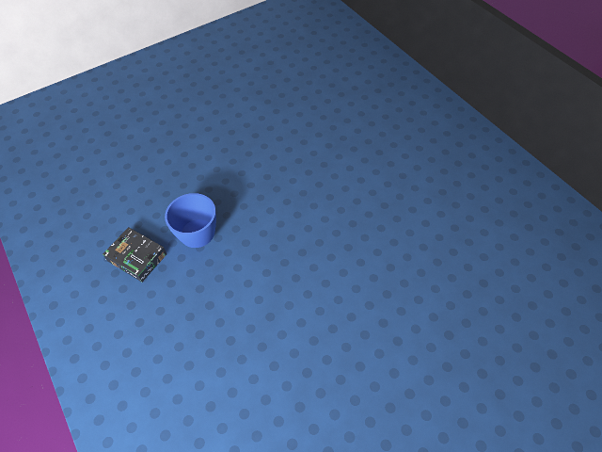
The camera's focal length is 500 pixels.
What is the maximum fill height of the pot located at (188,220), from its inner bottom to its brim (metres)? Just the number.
0.069
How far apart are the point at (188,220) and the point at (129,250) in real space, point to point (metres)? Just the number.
0.136
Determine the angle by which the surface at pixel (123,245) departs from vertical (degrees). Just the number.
90
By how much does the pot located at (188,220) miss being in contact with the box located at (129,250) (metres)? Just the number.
0.032
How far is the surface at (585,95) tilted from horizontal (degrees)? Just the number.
90
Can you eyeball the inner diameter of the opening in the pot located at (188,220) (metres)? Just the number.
0.092
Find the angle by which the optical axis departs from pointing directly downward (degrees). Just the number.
34
